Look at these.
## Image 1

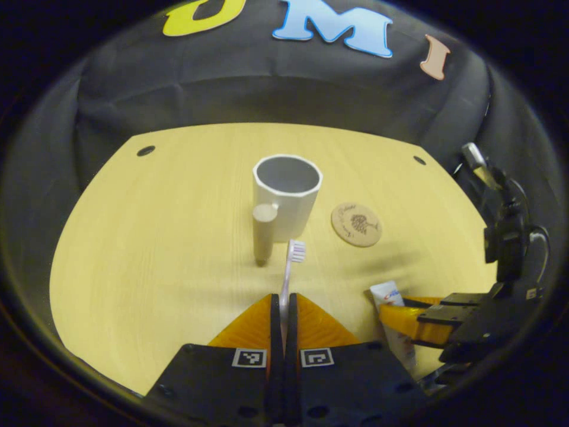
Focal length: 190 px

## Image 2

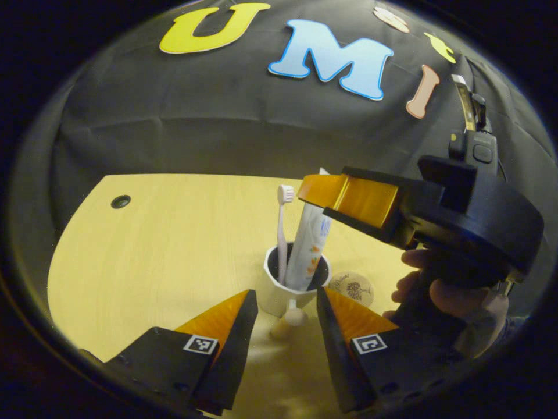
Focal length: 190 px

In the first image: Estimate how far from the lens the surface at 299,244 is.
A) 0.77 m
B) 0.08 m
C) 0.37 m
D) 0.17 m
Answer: D) 0.17 m
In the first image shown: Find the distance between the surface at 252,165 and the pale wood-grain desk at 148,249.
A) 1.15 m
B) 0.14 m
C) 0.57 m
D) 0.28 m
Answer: D) 0.28 m
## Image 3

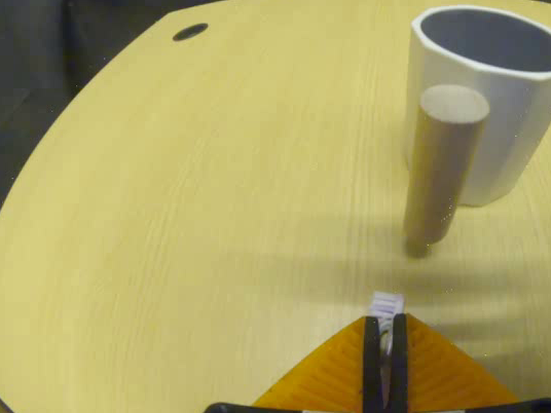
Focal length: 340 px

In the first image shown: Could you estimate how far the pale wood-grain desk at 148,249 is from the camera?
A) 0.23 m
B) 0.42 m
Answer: A) 0.23 m
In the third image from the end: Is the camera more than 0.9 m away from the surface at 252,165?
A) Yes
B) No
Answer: B) No
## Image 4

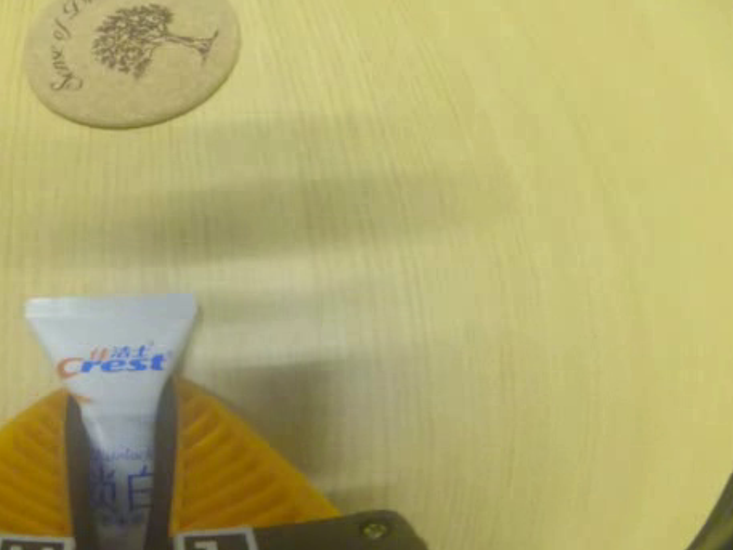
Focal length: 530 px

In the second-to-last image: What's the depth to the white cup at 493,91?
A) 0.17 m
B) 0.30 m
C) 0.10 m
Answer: C) 0.10 m
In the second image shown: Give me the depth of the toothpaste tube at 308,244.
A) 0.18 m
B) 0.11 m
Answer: A) 0.18 m
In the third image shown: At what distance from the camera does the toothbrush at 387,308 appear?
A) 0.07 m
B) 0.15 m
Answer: B) 0.15 m
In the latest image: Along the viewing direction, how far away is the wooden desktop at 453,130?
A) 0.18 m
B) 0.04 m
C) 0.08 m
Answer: A) 0.18 m
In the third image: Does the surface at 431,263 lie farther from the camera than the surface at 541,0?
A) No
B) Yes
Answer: A) No
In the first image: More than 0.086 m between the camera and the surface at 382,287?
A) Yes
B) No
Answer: A) Yes
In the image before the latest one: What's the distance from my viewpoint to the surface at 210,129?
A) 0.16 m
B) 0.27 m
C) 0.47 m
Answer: B) 0.27 m
